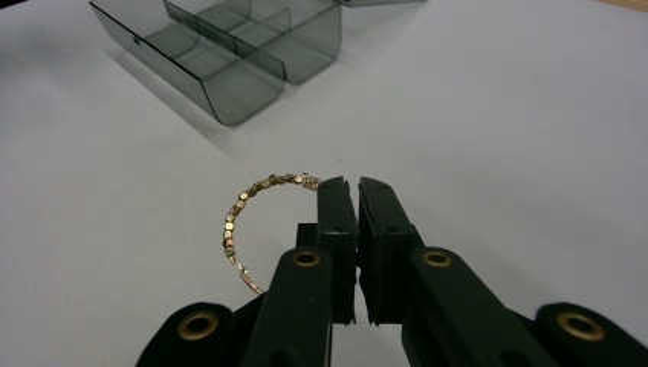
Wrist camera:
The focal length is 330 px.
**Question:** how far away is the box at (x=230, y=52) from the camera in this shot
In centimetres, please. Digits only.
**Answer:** 28.0

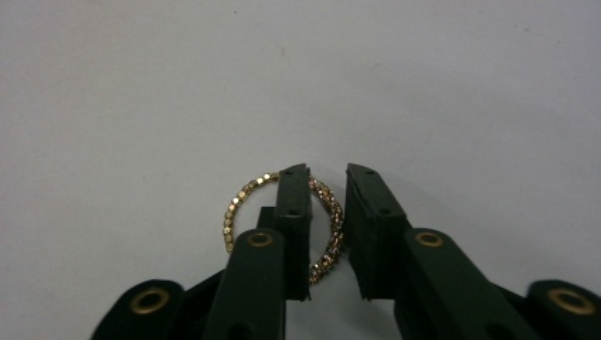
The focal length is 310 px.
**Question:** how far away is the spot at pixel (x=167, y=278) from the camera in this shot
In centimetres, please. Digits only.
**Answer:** 10.6

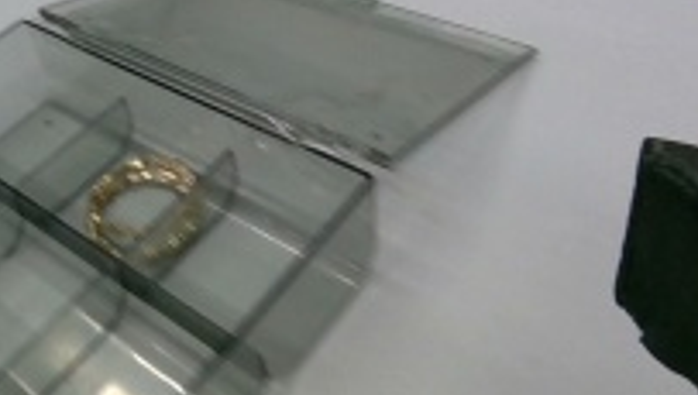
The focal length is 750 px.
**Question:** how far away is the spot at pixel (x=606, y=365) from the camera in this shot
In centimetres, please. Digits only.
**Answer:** 23.9

